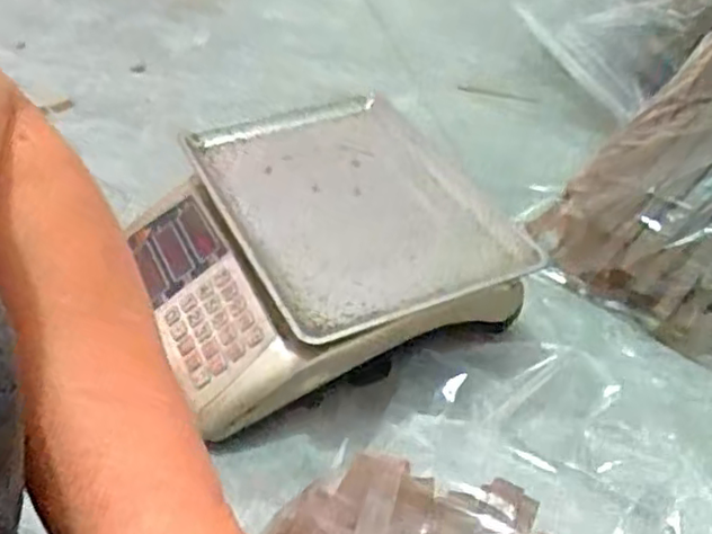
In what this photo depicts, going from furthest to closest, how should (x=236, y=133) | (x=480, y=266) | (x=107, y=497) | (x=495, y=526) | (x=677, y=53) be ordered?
(x=677, y=53), (x=236, y=133), (x=480, y=266), (x=495, y=526), (x=107, y=497)

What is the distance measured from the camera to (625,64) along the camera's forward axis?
1.107 meters

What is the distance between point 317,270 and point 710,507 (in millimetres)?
378

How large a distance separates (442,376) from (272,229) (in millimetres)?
215

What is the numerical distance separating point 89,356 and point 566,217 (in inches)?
25.08

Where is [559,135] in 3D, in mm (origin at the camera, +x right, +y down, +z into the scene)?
(301, -194, 1112)

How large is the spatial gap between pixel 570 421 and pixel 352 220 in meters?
0.275

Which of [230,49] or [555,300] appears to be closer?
[555,300]

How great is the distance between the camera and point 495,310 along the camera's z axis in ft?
2.343

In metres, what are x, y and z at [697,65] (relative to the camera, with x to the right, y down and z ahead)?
(0.374, -0.220, 0.822)

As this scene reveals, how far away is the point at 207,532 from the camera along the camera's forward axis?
254 mm

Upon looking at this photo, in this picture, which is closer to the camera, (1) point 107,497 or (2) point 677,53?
(1) point 107,497

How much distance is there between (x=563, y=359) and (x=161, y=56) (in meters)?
0.882

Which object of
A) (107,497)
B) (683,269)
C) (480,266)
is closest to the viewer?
(107,497)

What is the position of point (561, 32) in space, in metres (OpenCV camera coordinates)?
(0.301, -0.344, 1.101)

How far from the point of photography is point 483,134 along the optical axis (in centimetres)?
112.3

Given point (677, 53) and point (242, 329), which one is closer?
point (242, 329)

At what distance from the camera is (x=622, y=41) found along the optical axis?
1.059 metres

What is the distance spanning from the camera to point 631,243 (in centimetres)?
77.1

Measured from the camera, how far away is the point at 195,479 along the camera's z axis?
263 mm

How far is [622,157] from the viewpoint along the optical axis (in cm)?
80.2

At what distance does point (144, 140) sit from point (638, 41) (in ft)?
2.274

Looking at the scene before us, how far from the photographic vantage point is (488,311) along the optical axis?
27.95 inches
